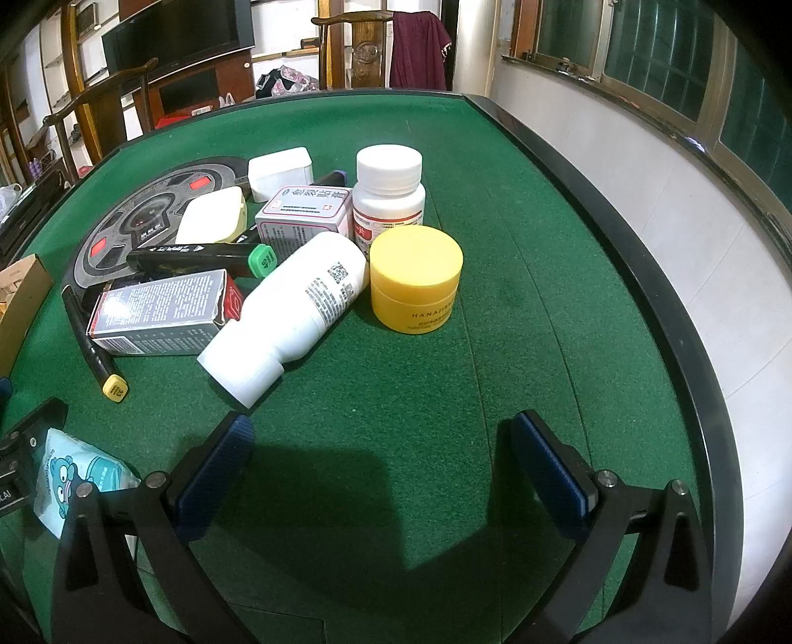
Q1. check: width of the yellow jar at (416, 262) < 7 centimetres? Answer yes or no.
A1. Yes

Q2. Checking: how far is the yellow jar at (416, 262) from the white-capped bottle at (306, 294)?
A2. 4.5 centimetres

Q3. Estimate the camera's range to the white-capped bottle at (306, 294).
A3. 11.4 centimetres

